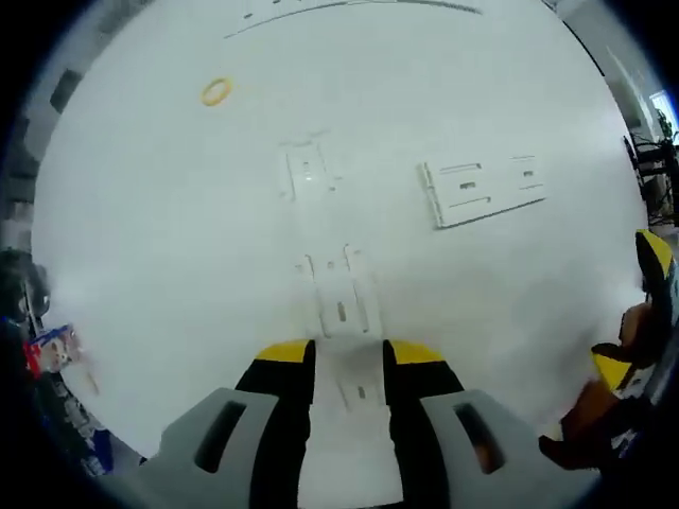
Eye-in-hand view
What's the camera depth reading for the point at (270, 354)?
A. 428 mm B. 94 mm C. 201 mm
B.
what is distance of the point at (349, 401) to the camera
A. 287 mm B. 70 mm C. 142 mm D. 580 mm
C.
I'm wondering how far the point at (270, 354) is from the point at (415, 111).
A. 167 mm B. 65 mm C. 104 mm D. 41 mm
A.
distance from camera to the point at (415, 111)?
A. 125 mm B. 36 mm C. 68 mm D. 20 mm
A.
How distant is the point at (516, 218) from the point at (501, 258)?
A. 52 mm B. 85 mm C. 32 mm D. 139 mm
C.
